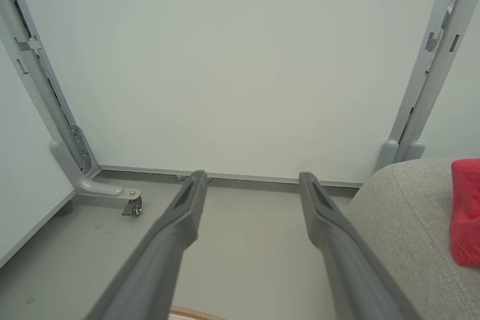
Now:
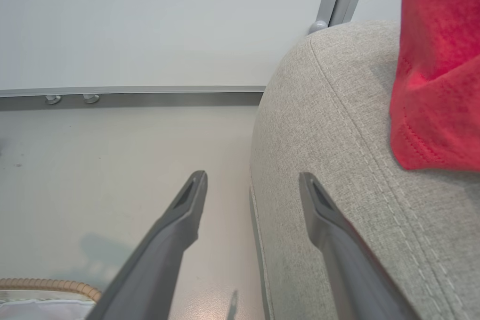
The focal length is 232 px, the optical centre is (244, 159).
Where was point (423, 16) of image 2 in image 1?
[463, 185]
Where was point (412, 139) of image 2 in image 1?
[461, 248]
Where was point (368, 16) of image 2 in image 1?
[434, 137]
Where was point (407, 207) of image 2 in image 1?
[461, 286]
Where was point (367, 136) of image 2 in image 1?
[436, 243]
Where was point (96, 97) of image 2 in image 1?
[208, 178]
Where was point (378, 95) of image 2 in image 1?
[442, 218]
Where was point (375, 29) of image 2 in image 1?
[438, 171]
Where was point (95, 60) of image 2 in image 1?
[220, 155]
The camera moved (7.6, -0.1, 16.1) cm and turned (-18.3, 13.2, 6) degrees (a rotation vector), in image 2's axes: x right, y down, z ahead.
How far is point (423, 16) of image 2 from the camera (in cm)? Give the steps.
Same point in image 1: (463, 185)
Lens distortion: too large to triangulate
Depth: about 11.8 cm
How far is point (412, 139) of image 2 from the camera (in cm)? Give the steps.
Same point in image 1: (461, 248)
Lens distortion: too large to triangulate
Depth: about 11.7 cm
